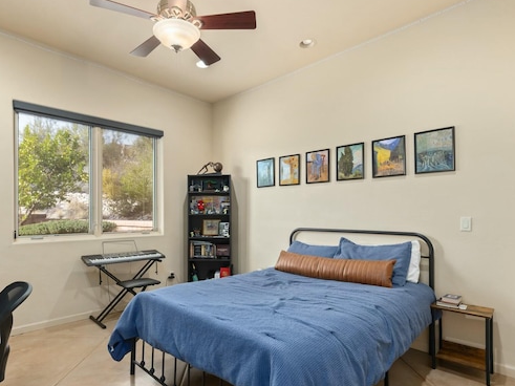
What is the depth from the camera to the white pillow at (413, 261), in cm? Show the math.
Edge pixels: (418, 240), (412, 282)
Physical size across the view ~ 38.2 cm
Apparent size = sqrt((418 - 412)**2 + (282 - 240)**2) = 42 px
Focal length ~ 310 px
Depth = focal length * physical size / apparent size = 310 * 38.2 / 42 = 282.0 cm
